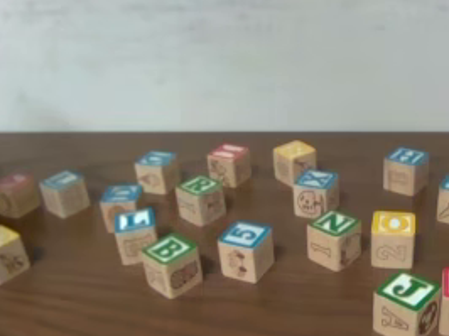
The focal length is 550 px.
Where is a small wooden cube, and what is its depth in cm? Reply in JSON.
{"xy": [405, 296], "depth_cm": 32.4}
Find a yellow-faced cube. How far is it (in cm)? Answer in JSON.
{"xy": [395, 223], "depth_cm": 39.3}
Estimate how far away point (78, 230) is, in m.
0.478
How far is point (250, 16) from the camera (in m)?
0.573
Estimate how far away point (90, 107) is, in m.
0.665
